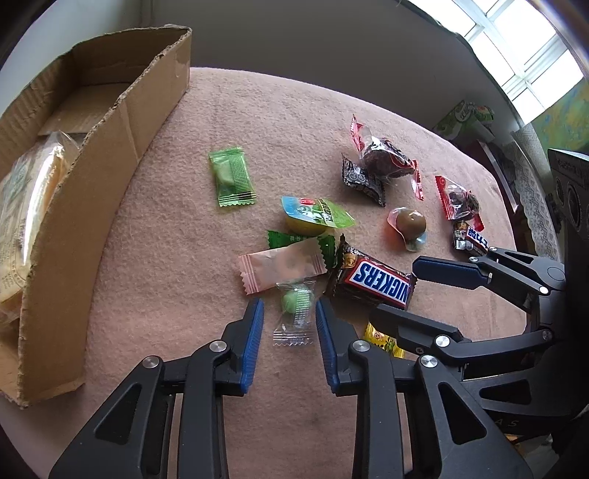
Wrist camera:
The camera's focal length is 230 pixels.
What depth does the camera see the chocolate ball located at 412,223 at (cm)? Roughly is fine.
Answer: ~16 cm
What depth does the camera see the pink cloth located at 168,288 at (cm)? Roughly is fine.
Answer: ~11 cm
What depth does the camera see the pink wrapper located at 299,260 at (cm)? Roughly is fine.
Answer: ~13 cm
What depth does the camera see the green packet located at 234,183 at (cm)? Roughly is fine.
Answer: ~14 cm
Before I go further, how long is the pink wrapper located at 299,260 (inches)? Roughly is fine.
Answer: ~2 in
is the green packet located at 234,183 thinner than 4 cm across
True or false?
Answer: True
